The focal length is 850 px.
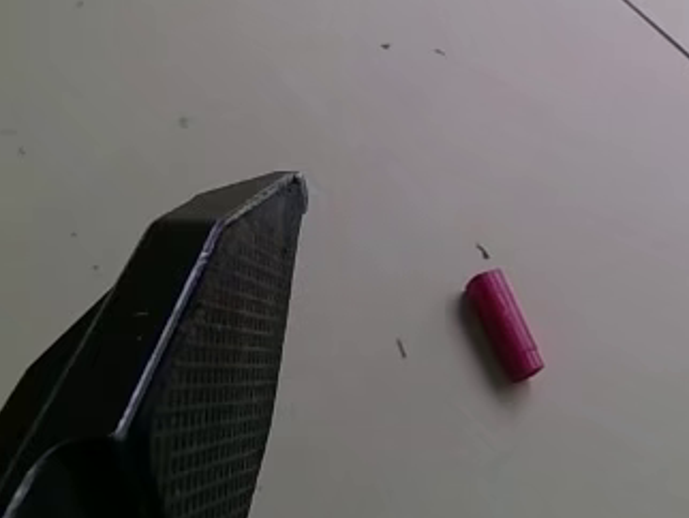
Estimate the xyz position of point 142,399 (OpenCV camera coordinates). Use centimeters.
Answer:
(-1.4, 1.0, 6.4)

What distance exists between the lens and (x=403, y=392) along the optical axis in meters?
0.23

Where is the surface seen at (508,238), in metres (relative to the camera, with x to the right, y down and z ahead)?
(0.052, -0.007, 0.267)

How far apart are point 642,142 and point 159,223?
27.2 cm

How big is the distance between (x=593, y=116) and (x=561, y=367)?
0.11 m

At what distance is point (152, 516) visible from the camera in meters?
0.07

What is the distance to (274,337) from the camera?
9.7cm

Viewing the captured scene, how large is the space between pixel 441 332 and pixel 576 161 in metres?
0.10

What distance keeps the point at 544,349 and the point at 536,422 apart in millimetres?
23

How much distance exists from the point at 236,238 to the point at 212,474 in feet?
0.07

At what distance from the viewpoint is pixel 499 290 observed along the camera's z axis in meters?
0.24

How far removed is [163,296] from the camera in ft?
0.23

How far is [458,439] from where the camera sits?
228 mm

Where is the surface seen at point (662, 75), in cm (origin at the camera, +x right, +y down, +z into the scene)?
(13.2, -7.5, 33.4)

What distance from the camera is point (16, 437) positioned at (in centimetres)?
6.3

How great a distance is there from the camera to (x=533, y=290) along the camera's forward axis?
0.26m

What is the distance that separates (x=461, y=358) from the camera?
0.24 meters

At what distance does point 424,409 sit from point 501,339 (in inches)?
1.15
